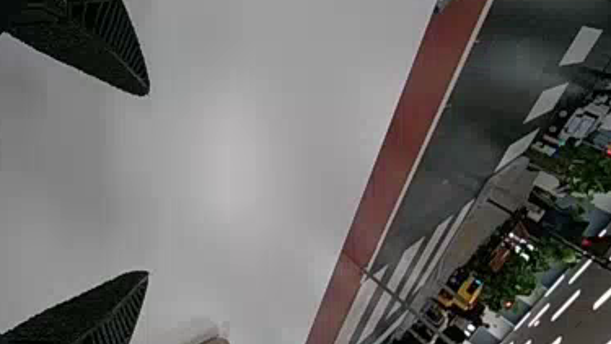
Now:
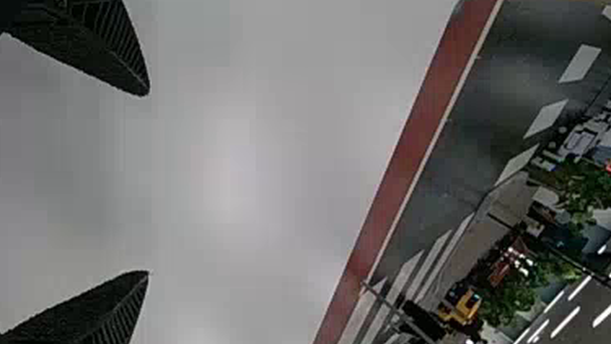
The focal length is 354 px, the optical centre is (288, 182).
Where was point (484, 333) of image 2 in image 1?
[486, 318]
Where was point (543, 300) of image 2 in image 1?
[544, 284]
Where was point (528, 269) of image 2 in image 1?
[529, 254]
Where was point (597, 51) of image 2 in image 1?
[598, 32]
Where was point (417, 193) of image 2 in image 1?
[417, 180]
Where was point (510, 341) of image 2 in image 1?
[511, 325]
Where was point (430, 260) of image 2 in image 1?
[431, 247]
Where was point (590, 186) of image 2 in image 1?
[591, 170]
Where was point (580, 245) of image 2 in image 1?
[581, 229]
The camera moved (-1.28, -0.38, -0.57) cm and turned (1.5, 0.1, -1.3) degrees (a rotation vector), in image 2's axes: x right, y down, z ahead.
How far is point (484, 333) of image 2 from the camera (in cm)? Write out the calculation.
In image 1: (486, 318)
Lens distortion: small
Without the rotation = (486, 318) rotated by (-1.5, -0.1, 1.3) degrees = (484, 333)
Disparity in x = 484 - 484 = 0 px, too small to triangulate
Depth by eye ≈ 839.2 cm
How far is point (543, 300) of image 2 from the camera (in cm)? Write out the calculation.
In image 1: (544, 284)
Lens distortion: small
Without the rotation = (544, 284) rotated by (-1.5, -0.1, 1.3) degrees = (543, 300)
Disparity in x = 543 - 543 = 0 px, too small to triangulate
Depth by eye ≈ 820.3 cm
